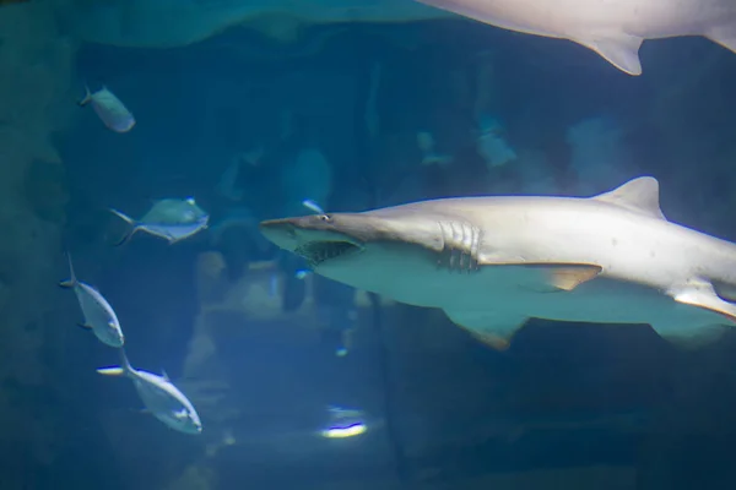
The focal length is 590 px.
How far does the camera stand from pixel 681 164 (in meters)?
6.62

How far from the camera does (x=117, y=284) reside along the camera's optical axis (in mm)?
8234

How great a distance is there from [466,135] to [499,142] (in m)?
0.38

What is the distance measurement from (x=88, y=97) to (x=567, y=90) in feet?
16.2

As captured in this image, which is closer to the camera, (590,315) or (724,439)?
(590,315)

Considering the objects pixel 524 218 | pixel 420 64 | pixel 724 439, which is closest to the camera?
pixel 524 218

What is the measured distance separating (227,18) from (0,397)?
6669mm

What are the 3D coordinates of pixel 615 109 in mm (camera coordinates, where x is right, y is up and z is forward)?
(2708, 1485, 6516)

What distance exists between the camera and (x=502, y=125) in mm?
6641

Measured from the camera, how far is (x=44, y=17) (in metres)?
6.34

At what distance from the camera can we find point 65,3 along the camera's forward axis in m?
6.14

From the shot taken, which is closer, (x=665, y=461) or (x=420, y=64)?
(x=420, y=64)

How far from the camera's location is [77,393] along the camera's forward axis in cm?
941

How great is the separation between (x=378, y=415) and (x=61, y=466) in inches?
203

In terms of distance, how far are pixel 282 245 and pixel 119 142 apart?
5.47 m

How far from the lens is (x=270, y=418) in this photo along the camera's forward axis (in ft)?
34.1

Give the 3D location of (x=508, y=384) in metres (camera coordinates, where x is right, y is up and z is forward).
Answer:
(1.94, -1.93, 8.23)

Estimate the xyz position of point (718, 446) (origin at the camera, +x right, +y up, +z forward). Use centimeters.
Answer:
(467, -269, 792)

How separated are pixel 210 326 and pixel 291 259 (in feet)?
6.21

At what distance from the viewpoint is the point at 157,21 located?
249 inches

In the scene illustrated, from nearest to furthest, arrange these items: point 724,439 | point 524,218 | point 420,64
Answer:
1. point 524,218
2. point 420,64
3. point 724,439

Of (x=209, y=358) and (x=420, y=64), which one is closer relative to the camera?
(x=420, y=64)

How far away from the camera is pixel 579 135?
659cm
